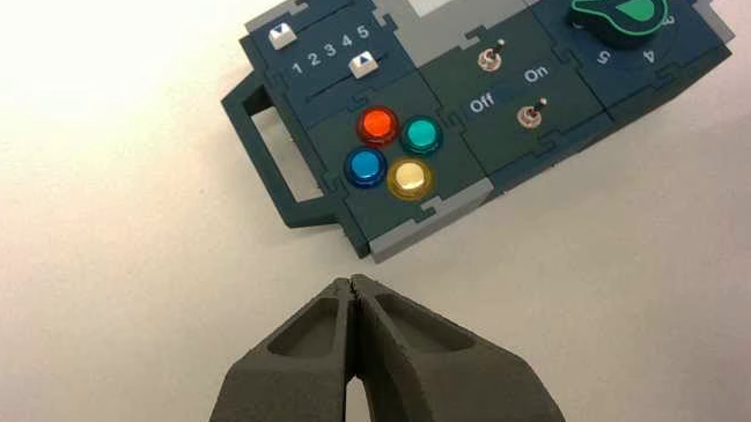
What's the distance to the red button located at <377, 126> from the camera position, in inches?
Around 14.5 inches.

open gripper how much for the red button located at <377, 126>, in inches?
My estimate is 1.2 inches.

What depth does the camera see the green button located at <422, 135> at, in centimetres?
Close to 36.2 centimetres.

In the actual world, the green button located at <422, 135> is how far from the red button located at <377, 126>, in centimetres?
It's about 3.3 centimetres.

